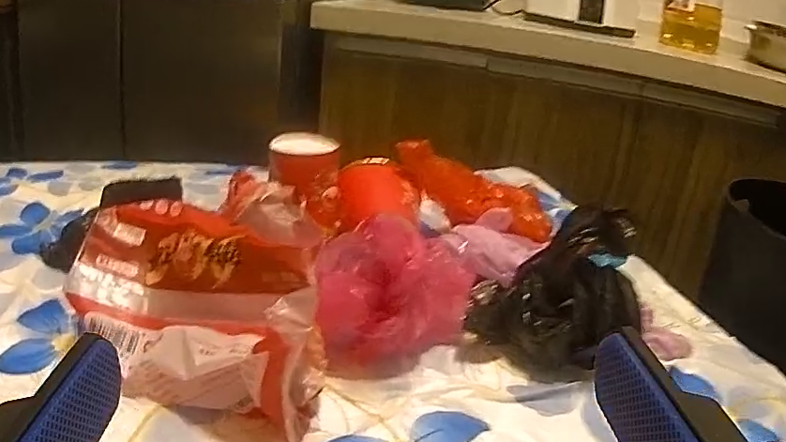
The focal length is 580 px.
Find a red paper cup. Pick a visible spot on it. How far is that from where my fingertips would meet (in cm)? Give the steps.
Where the fingertips would meet: pixel (352, 330), depth: about 13.1 cm
Red paper cup: pixel (302, 160), depth: about 41.7 cm
Forward = object depth - fingertip depth = 41.7 - 13.1 = 28.6 cm
Right of the fingertips: about -3.6 cm
Down from the fingertips: about -4.8 cm
Distance = sqrt(forward^2 + right^2 + down^2) = sqrt(28.6^2 + (-3.6)^2 + (-4.8)^2) = 29.2 cm
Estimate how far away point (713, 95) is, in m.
0.908
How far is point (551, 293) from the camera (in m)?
0.322
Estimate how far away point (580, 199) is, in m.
1.047
